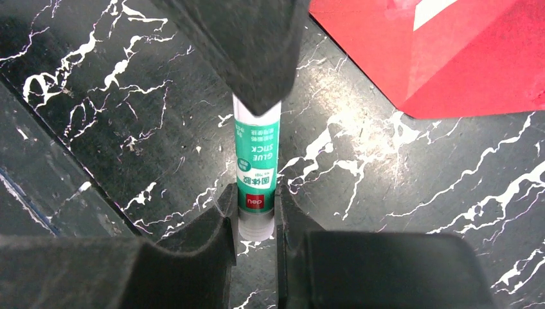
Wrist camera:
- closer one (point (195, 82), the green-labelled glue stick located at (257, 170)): the green-labelled glue stick located at (257, 170)
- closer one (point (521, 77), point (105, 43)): point (521, 77)
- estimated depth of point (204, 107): 0.239 metres
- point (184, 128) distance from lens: 0.243 metres
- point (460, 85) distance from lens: 0.214 metres
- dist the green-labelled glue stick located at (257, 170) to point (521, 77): 0.212 metres
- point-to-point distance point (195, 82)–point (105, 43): 0.086 metres
